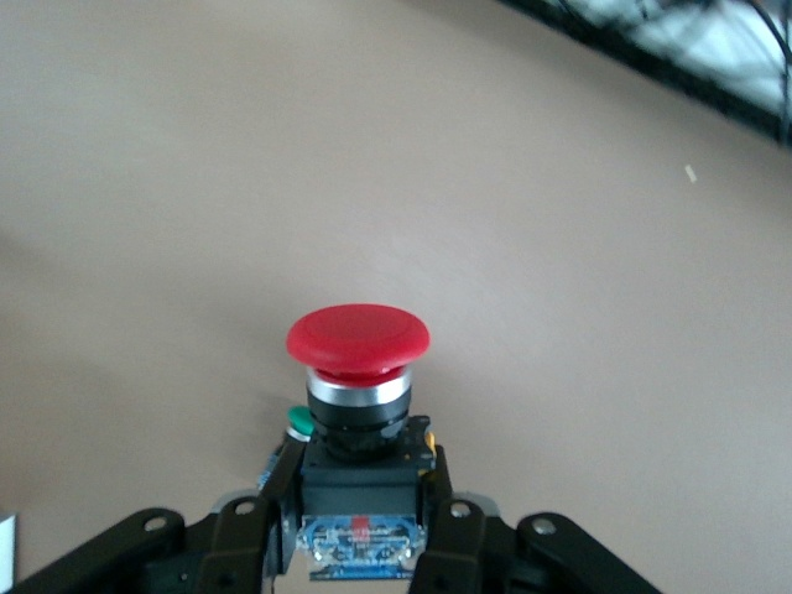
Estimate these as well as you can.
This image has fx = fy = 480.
Is the red cap @ (355, 343) too wide to fit between gripper fingers opened all the way to 2 centimetres? Write 1 for yes and 0 for no.

1

With respect to the green-capped button, where is the red cap @ (355, 343) in depth from the camera: farther or closer?

Closer

